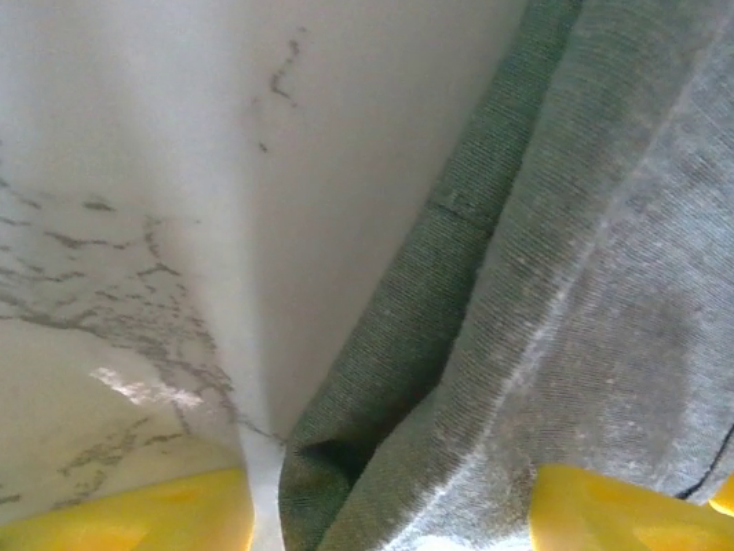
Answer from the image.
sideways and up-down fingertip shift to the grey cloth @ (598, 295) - right by 3.9 cm, up by 2.7 cm
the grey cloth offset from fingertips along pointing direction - 2.4 cm
